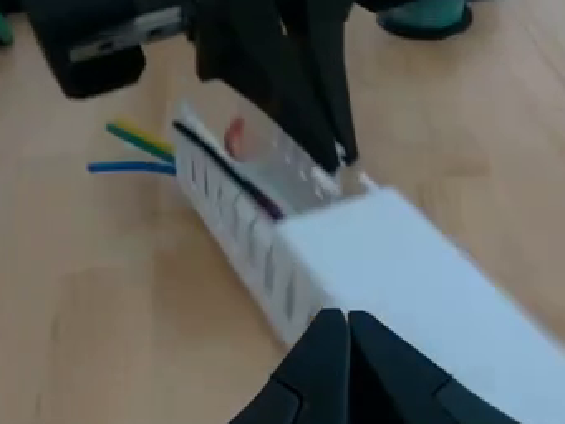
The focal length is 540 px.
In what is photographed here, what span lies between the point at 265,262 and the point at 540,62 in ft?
0.847

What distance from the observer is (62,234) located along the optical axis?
0.276 meters

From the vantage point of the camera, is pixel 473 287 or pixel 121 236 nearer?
pixel 473 287

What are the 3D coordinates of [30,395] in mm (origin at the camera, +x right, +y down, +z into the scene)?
(-102, 74, 215)

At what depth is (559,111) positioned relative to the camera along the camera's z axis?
0.313 meters

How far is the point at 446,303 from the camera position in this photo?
0.160m

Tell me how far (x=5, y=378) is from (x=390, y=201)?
0.565 ft

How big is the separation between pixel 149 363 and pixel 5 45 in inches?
12.44

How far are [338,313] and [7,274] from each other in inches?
8.42

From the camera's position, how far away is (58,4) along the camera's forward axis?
198mm

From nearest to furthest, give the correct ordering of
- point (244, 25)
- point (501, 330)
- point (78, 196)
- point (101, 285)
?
point (501, 330)
point (244, 25)
point (101, 285)
point (78, 196)

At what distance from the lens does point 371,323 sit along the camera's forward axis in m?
0.096

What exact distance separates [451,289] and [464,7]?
0.950 feet

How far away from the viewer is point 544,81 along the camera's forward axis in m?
0.335

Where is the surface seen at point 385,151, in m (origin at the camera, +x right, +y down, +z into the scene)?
(0.057, -0.033, 0.301)

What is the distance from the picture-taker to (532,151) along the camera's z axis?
0.960ft

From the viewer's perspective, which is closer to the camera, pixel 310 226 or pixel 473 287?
pixel 473 287

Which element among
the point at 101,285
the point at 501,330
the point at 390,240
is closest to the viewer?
the point at 501,330

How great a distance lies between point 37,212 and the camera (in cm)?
28.9

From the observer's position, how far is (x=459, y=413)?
0.063m

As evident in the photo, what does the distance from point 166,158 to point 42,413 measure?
15.1cm

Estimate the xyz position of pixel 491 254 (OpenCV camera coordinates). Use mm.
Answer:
(96, 20, 246)

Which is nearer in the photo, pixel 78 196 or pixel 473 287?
pixel 473 287
